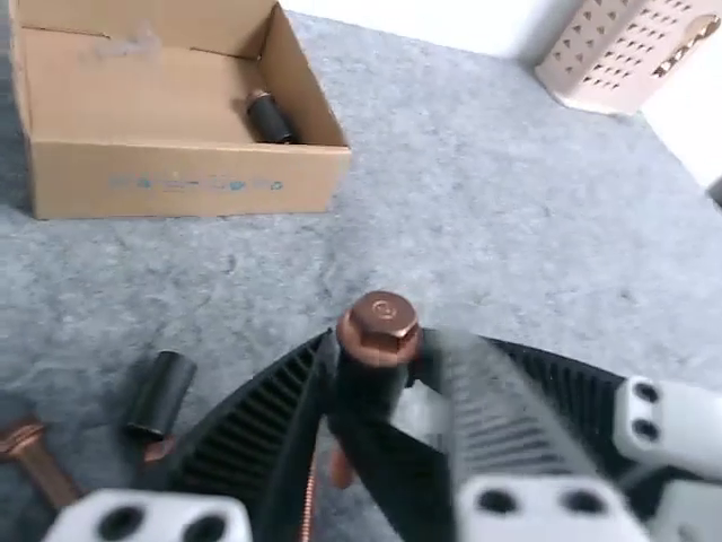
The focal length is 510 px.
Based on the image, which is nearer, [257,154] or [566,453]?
[566,453]

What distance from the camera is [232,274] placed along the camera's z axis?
26.1 cm

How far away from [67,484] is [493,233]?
292 mm

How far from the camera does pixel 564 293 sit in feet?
1.185

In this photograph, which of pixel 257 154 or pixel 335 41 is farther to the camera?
pixel 335 41

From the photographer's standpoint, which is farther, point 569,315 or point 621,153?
point 621,153

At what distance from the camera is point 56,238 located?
235mm

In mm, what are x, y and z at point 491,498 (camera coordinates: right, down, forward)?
(19, 33, 74)

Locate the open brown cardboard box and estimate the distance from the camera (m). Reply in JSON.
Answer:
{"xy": [169, 188], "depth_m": 0.247}

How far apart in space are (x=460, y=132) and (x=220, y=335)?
11.19 inches

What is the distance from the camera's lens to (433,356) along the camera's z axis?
0.113 metres

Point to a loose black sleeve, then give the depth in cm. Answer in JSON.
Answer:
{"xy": [158, 393], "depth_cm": 20.1}

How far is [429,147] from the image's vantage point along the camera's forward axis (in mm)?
399

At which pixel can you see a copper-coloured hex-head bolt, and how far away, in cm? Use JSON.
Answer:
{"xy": [380, 325], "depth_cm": 11.1}

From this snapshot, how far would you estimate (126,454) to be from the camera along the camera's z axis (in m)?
0.197

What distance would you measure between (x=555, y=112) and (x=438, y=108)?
0.540ft

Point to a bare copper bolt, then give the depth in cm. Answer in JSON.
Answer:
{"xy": [27, 451], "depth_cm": 17.7}

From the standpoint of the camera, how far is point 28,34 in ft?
0.974

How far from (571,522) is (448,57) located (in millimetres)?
503

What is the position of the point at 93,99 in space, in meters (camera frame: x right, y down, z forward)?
(-0.151, -0.097, 0.289)

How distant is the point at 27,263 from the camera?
0.730 ft

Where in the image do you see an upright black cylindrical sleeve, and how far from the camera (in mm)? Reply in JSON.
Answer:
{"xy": [363, 391], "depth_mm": 116}
